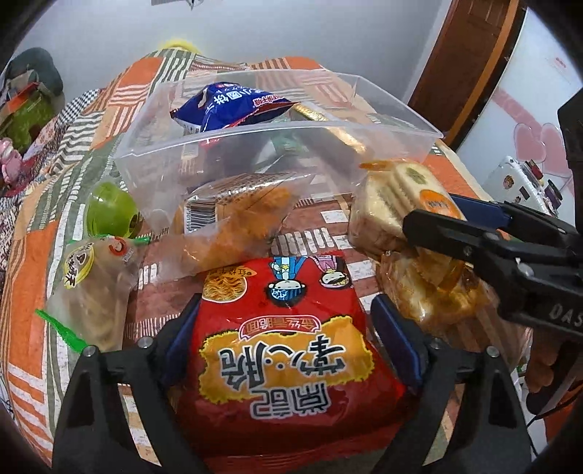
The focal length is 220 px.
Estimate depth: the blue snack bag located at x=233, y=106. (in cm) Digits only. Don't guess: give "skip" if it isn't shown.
14.8
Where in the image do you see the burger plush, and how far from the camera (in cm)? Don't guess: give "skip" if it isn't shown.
skip
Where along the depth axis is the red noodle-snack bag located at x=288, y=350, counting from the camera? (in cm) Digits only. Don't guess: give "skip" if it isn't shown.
7.6
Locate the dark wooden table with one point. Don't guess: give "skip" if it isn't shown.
skip
